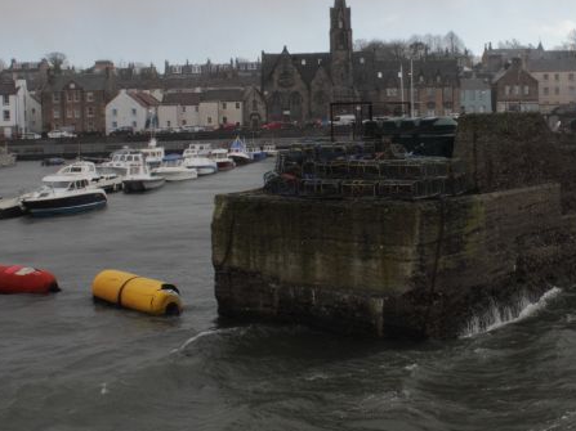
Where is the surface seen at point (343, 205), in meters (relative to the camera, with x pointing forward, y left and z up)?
(15.53, -0.97, 0.18)

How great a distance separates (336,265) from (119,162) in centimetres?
4564

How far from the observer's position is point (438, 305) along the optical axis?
49.1ft

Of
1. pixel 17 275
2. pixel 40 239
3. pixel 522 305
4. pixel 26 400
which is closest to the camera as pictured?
pixel 26 400

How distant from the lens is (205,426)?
12.8 m

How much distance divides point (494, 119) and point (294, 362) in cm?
648

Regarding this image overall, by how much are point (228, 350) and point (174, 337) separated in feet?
6.07

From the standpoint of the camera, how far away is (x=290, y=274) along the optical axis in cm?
1652

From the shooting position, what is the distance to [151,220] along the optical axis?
3807 centimetres

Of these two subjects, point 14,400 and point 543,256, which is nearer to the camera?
point 14,400

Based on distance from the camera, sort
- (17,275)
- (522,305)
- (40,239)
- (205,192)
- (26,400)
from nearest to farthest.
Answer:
(26,400)
(522,305)
(17,275)
(40,239)
(205,192)

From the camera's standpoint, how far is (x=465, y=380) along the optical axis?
13600mm

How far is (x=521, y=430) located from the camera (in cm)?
1188

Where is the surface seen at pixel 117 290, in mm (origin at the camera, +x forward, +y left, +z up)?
(20433, 3749, -1652)

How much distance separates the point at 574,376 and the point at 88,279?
14.2 metres

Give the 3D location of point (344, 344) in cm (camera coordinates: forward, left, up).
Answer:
(1541, -98, -222)

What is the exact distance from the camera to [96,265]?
87.1 feet

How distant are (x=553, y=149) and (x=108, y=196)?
36.9 metres

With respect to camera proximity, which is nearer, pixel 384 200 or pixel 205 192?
pixel 384 200

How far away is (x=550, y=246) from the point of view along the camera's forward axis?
18.4 metres

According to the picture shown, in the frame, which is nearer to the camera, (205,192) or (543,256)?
(543,256)

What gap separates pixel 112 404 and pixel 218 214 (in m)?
4.70

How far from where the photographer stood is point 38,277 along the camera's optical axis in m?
22.6
